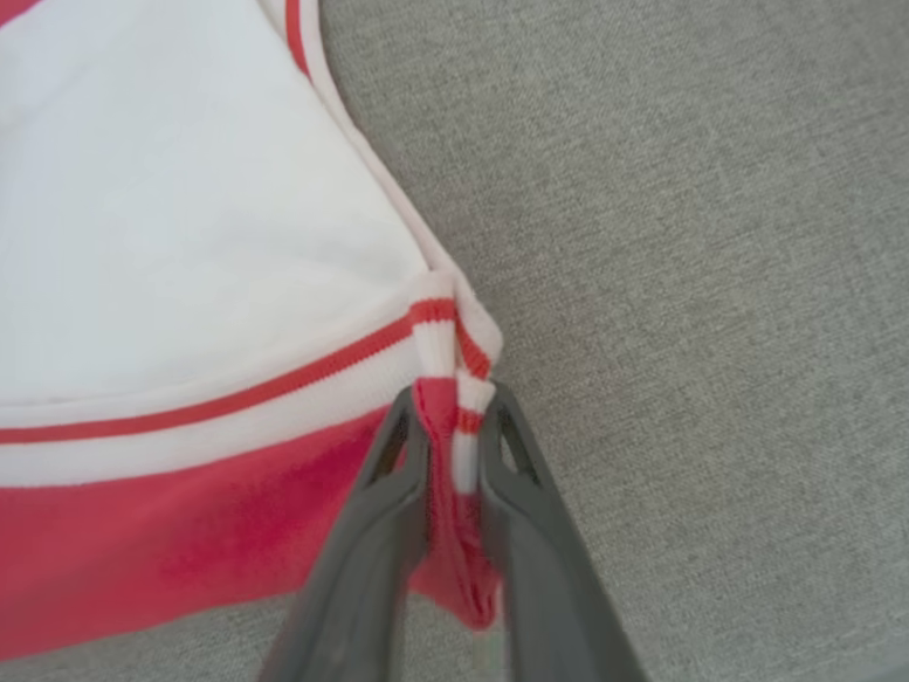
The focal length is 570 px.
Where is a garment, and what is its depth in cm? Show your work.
Position in the image: (95, 263)
Opposite edges: (34, 5), (126, 629)
Apparent span = sqrt((126 - 34)**2 + (629 - 5)**2) = 631 px
Physical span ~ 16.0 cm
Depth = focal length * physical span / apparent span = 570 * 16.0 / 631 = 14.5 cm
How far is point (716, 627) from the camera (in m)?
0.126
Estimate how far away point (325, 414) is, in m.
0.129
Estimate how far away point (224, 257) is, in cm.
13.6
